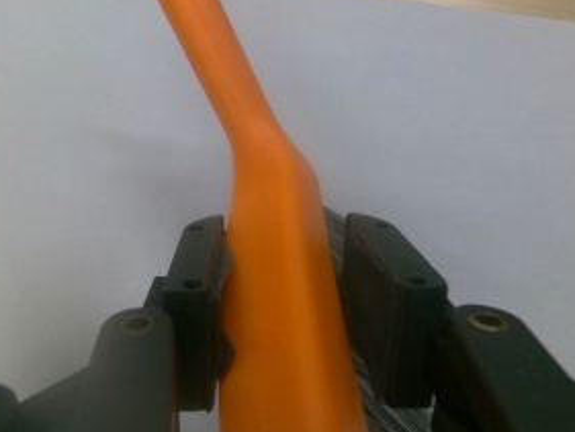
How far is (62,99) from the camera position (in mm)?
218

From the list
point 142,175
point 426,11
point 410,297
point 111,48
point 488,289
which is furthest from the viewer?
point 426,11

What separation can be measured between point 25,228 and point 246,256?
11.7 centimetres

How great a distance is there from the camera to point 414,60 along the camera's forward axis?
10.04 inches

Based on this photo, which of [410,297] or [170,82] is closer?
[410,297]

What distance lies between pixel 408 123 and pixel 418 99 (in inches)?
0.83

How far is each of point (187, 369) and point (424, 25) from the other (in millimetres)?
269

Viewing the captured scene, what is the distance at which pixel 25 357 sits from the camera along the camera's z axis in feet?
0.44

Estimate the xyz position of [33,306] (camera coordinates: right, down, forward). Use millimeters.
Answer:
(-88, 31, 146)

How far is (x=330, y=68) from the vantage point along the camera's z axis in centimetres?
24.7

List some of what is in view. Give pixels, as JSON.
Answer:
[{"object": "dark bristles", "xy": [395, 418]}]

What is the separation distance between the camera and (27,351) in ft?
0.45

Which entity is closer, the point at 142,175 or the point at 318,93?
the point at 142,175

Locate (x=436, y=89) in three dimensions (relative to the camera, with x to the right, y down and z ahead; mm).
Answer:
(77, -66, 240)

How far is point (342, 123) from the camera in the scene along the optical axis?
8.61 inches

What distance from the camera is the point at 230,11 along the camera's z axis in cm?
28.2

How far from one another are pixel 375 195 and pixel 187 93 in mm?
110

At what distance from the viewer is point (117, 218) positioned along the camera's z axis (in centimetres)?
17.3
